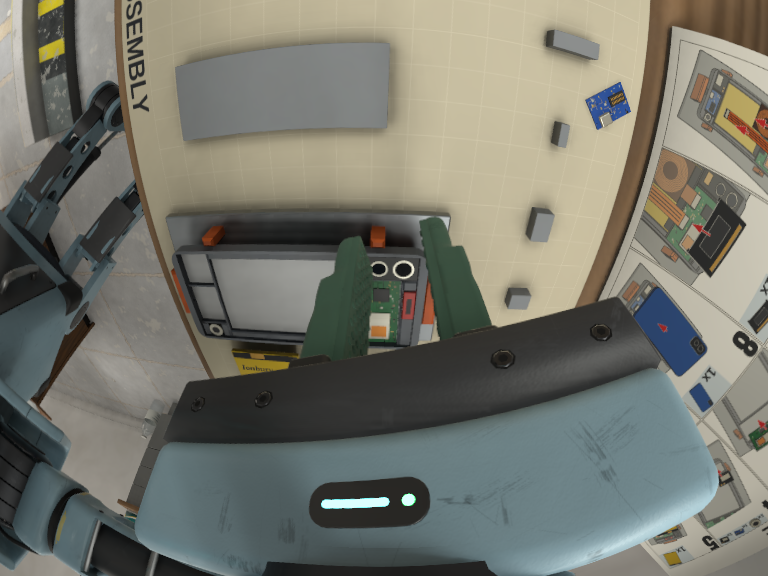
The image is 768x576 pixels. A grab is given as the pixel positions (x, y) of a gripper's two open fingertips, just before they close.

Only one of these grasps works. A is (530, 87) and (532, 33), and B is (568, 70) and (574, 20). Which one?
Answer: B

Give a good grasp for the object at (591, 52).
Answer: [[567, 70], [571, 19]]

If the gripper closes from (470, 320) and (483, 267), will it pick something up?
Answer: No

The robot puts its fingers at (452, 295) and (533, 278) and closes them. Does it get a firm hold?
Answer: No

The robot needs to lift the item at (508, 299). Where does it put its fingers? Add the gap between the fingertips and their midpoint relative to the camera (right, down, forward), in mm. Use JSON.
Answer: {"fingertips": [[510, 314], [521, 276]], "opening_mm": 35, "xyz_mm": [97, 6, 231]}

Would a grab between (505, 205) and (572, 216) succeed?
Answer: Yes

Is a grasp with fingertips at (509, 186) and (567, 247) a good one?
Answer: Yes

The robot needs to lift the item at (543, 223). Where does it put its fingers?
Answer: [[513, 220], [560, 224]]

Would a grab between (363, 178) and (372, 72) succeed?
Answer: No

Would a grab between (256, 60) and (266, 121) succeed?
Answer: No

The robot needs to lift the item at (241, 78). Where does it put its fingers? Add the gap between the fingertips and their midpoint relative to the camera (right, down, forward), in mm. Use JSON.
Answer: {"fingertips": [[276, 30], [281, 147]], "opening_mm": 68, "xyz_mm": [-57, -107, 150]}

